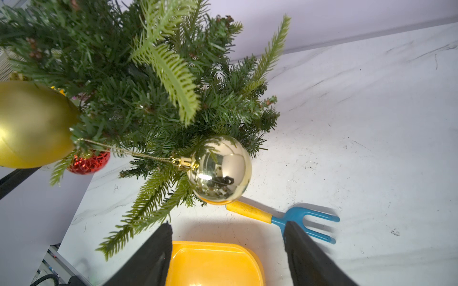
To line the hand up with the glossy yellow plastic tray at pixel <204, 263>, how far left or right, and how far up or down in millimeters? Reply in plain English. In the wrist camera view, aligning the jaws with the glossy yellow plastic tray at pixel <204, 263> takes a move of 50 millimetres to the left and 296 millimetres down.
How should the TCP move, along its own three axes, to reach the shiny gold ornament at pixel <39, 114> in millimeters? Reply in plain English. The three-part move needed to put the fingertips on the shiny gold ornament at pixel <39, 114> is 125 millimetres to the left, 54 millimetres up and 38 millimetres forward.
Suppose you drive the end effector forward by 200 millimetres. Would you still come up short of the glossy yellow plastic tray at pixel <204, 263>? No
